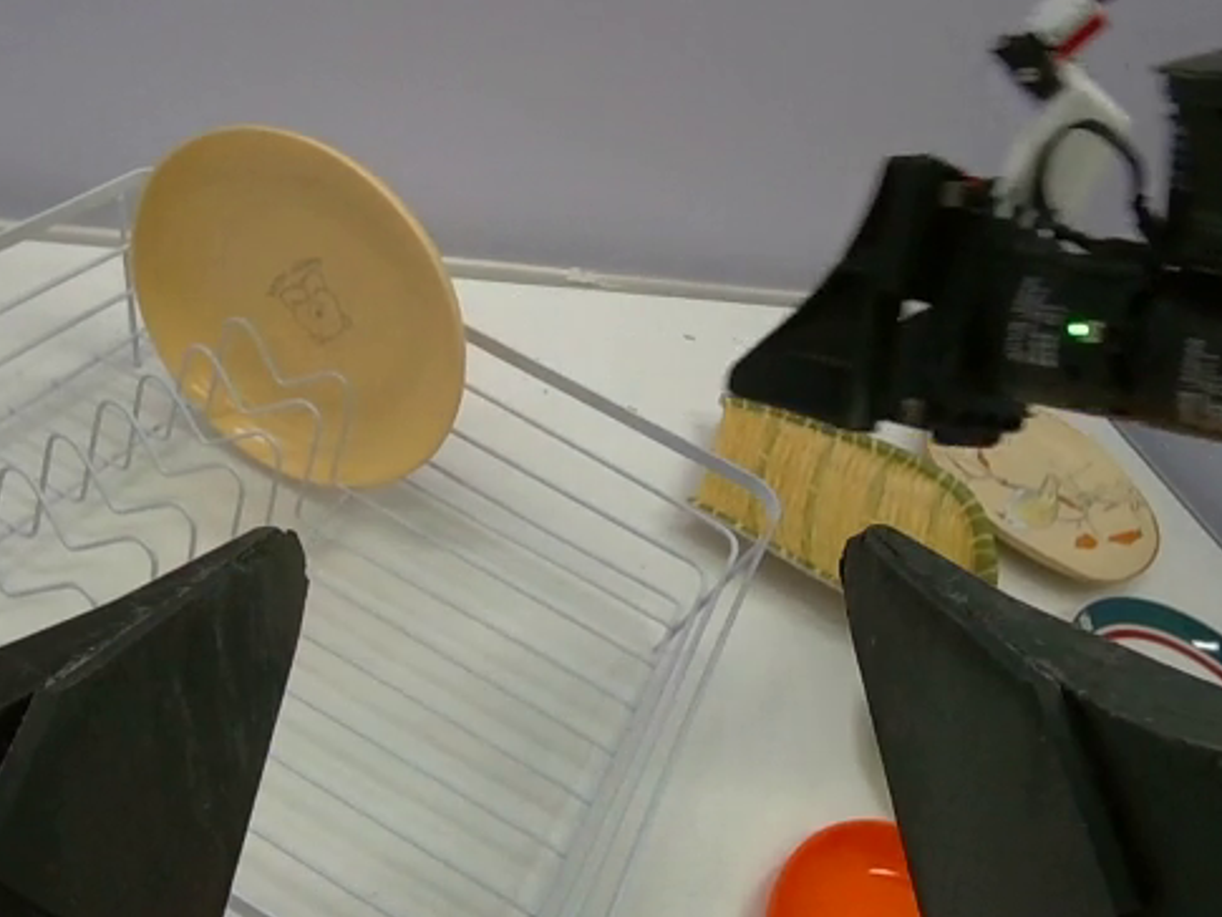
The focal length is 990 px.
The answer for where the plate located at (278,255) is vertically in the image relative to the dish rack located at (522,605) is up.
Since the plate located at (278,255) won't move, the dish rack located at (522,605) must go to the left in the image to meet it.
